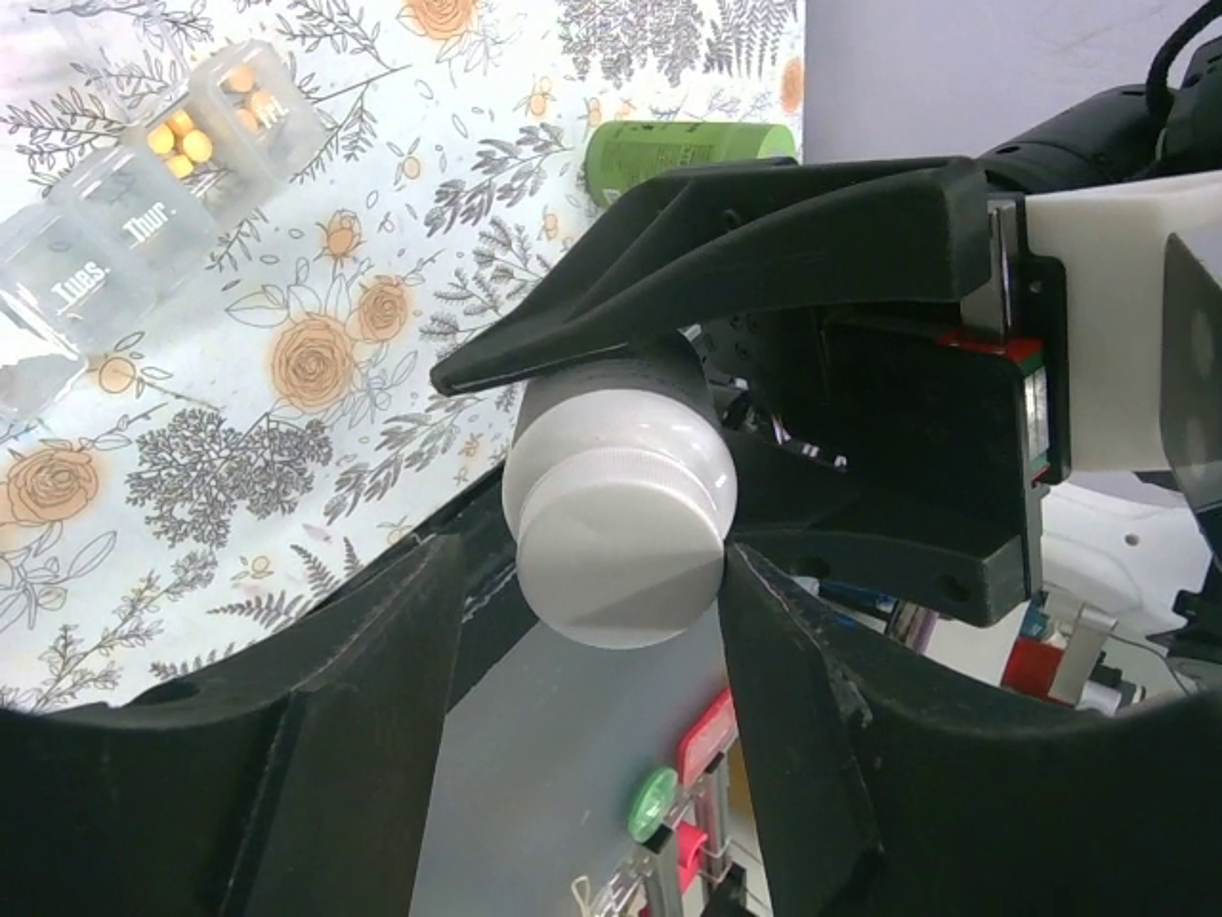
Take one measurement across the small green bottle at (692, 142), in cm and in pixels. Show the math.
Actual span ~ 10.3 cm
Opposite edges: (586, 170), (767, 124)
Span in the image = sqrt((767 - 586)**2 + (170 - 124)**2) = 187 px
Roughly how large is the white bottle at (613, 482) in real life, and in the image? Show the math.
Actual span ~ 6.0 cm
Opposite edges: (578, 367), (662, 639)
Span in the image = sqrt((662 - 578)**2 + (639 - 367)**2) = 285 px
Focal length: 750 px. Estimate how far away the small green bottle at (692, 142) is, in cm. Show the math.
Distance from the camera = focal length * actual span / span in the image = 750 * 10.3 / 187 = 41.3 cm
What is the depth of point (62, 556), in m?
0.260
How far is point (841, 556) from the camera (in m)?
0.176
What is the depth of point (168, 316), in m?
0.268
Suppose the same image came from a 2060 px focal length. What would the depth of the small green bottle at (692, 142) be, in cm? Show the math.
Distance from the camera = focal length * actual span / span in the image = 2060 * 10.3 / 187 = 113.5 cm
